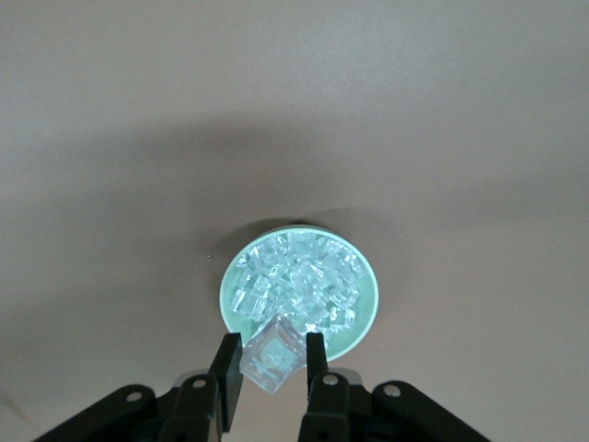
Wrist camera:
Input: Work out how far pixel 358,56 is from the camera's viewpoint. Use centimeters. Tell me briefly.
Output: From the lens, pixel 358,56 is about 28.7 centimeters away.
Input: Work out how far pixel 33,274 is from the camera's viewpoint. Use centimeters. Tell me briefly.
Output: From the lens, pixel 33,274 is about 34.8 centimeters away.
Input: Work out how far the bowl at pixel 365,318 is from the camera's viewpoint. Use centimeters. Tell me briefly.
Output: From the lens, the bowl at pixel 365,318 is about 31.3 centimeters away.
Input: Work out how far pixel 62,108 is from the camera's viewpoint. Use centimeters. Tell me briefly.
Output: From the lens, pixel 62,108 is about 29.6 centimeters away.
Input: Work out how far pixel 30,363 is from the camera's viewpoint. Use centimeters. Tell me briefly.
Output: From the lens, pixel 30,363 is about 38.3 centimeters away.
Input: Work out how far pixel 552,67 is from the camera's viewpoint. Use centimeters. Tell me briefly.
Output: From the lens, pixel 552,67 is about 29.1 centimeters away.
